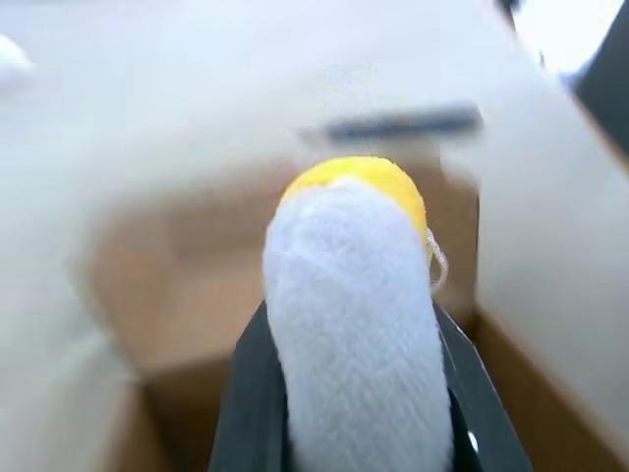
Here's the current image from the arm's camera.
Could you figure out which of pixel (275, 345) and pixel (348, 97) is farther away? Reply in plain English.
Seen from the camera, of pixel (275, 345) and pixel (348, 97) the further one is pixel (348, 97).

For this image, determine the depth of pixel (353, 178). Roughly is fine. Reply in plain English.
The range from the camera to pixel (353, 178) is 7 cm.

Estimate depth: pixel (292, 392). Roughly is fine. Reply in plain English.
Along the camera's viewing axis, pixel (292, 392) is 6 cm out.

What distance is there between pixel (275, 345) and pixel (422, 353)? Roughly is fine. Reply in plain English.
A string stretched from pixel (275, 345) to pixel (422, 353) would measure 2 cm.

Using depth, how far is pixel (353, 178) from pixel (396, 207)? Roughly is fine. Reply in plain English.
Straight-line distance, pixel (353, 178) to pixel (396, 207): 1 cm.

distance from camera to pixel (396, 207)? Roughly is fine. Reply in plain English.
Pixel (396, 207) sits 7 cm from the camera.

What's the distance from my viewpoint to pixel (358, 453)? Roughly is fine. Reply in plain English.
The camera depth at pixel (358, 453) is 5 cm.

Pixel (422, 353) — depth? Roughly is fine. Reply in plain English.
As far as I can tell, pixel (422, 353) is 6 cm from the camera.

